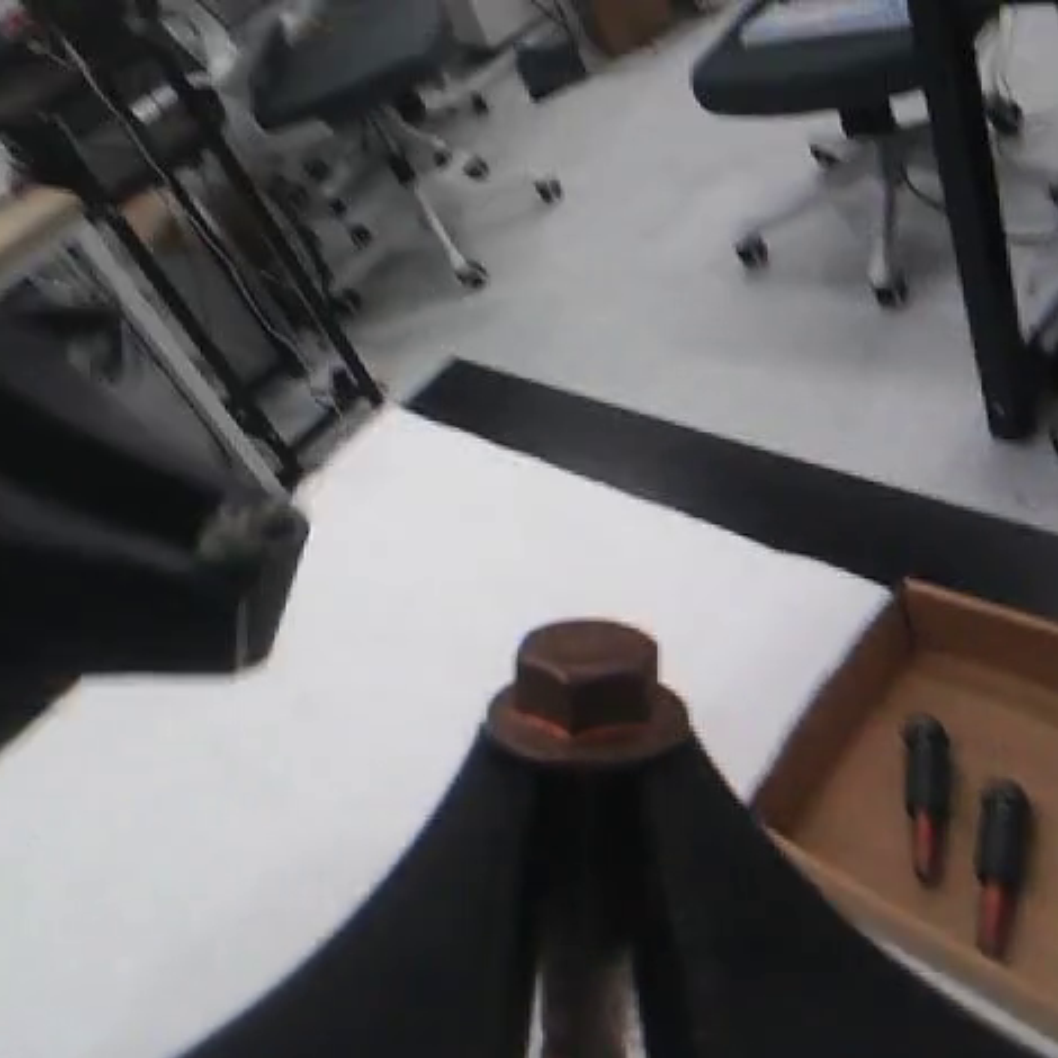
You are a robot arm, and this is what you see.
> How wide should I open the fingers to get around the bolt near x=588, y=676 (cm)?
Roughly 1.3 cm.
